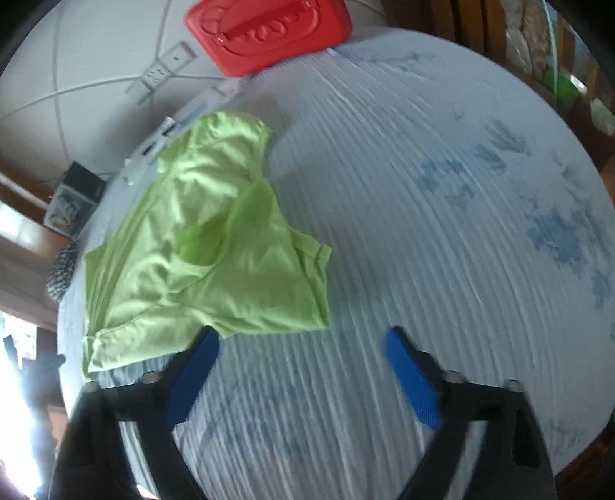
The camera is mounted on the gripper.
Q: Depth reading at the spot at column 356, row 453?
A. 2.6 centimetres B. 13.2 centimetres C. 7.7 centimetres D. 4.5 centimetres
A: B.
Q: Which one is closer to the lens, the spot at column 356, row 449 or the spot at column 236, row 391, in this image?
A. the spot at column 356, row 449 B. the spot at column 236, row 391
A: A.
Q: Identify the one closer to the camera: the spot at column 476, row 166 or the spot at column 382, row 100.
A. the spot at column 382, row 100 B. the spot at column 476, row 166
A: B.
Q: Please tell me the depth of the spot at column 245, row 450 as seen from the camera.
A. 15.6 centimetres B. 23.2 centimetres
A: A.
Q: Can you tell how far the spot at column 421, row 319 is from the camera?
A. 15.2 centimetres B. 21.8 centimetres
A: A.
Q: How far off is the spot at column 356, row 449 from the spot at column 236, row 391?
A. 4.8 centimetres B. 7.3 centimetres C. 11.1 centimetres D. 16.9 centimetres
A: C.
